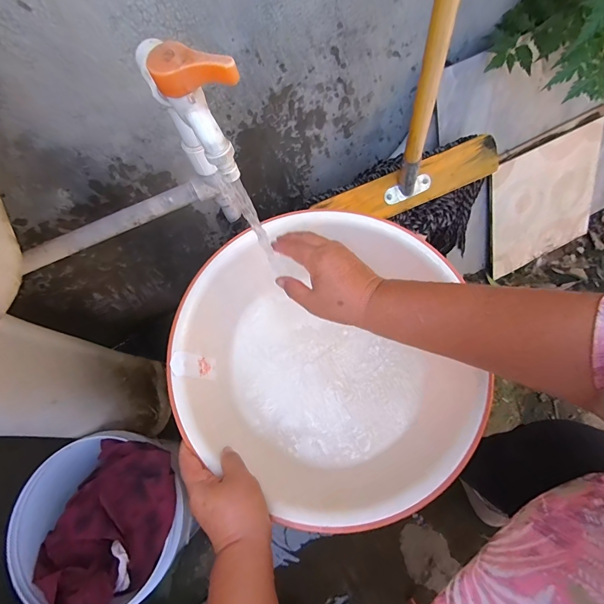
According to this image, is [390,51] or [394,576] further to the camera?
[394,576]

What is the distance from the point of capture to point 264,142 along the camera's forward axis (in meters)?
0.61

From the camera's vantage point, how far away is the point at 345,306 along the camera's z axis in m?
0.36

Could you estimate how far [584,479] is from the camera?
10.45 inches

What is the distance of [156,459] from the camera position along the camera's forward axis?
567 mm

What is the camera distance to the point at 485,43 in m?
0.66

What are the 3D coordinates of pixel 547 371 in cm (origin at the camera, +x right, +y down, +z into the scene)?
(19.6, 5.5, 28.4)

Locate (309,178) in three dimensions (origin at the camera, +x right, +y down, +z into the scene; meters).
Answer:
(0.016, -0.263, 0.757)

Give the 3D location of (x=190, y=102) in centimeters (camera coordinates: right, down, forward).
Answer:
(-8.1, -14.6, 26.1)

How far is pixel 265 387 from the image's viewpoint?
0.54 m

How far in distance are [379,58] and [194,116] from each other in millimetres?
465

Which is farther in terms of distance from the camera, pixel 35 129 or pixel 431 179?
pixel 431 179

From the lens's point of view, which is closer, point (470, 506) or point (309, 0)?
point (309, 0)

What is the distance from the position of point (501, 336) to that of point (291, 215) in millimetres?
297

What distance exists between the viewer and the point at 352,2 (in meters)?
0.49

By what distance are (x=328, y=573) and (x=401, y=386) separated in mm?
480

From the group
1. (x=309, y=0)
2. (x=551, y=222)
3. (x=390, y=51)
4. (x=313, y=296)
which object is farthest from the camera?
(x=551, y=222)

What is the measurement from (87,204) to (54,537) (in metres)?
0.54

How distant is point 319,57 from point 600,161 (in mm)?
790

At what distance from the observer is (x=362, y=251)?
486 millimetres

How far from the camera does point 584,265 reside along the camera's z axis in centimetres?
91.8

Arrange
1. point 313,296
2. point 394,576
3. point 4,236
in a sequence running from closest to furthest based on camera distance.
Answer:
point 4,236 → point 313,296 → point 394,576

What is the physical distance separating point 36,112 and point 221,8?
0.788ft
